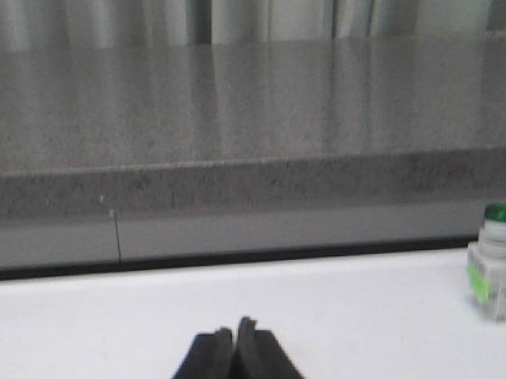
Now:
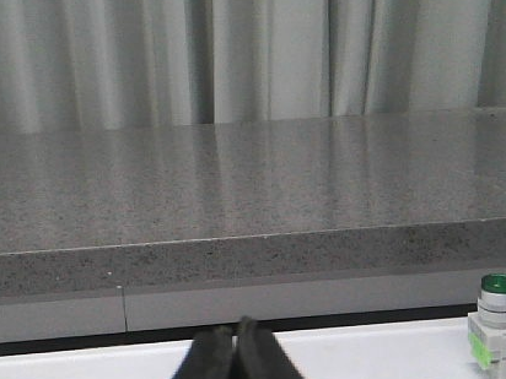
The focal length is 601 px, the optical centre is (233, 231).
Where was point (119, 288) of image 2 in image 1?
[112, 213]
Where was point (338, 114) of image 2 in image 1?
[341, 36]
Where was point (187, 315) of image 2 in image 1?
[181, 243]
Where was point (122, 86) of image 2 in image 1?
[114, 2]
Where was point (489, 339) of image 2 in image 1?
[489, 271]
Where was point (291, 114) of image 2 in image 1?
[293, 36]
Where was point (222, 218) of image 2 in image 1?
[219, 142]
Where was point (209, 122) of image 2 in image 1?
[206, 42]
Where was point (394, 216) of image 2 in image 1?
[398, 142]
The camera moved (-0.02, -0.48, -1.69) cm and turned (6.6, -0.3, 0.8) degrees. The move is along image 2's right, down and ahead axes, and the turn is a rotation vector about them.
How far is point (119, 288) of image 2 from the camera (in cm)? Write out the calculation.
Same point in image 1: (112, 213)
Lens distortion: small
With the camera's turn undone = (112, 213) rotated by (-6.6, 0.3, -0.8) degrees = (115, 284)
Shift in x = 115 − 119 = -4 px, too small to triangulate
Depth by eye ≈ 52.5 cm
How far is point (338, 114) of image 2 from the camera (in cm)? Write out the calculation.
Same point in image 1: (341, 36)
Lens distortion: small
With the camera's turn undone = (341, 36) rotated by (-6.6, 0.3, -0.8) degrees = (339, 108)
Shift in y = 108 − 114 = -6 px, too small to triangulate
Depth by eye ≈ 113.5 cm
